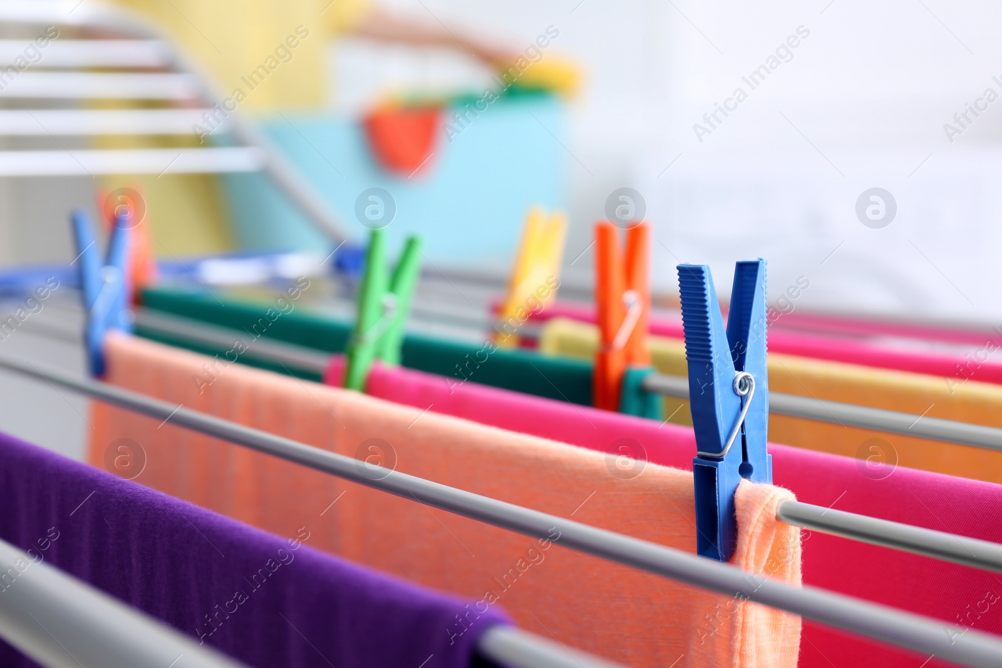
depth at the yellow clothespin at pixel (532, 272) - 64.8 centimeters
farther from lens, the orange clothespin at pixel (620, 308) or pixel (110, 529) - The orange clothespin at pixel (620, 308)
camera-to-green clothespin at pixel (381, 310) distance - 56.5 centimeters
